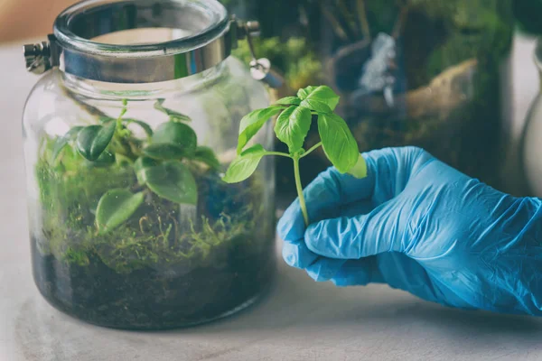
Tell me the width of the seedling in the real world.

70 mm

From this vantage point, how far off is the plant stem @ (x=300, y=191)?

686 mm

From this vantage point, how far off is the metal clasp @ (x=41, y=56)?

722 mm

Let me know the depth of the seedling.

635 mm

Distance of the seedling @ (x=296, y=136) relative to the metal clasp @ (x=41, y=56)?

183 mm

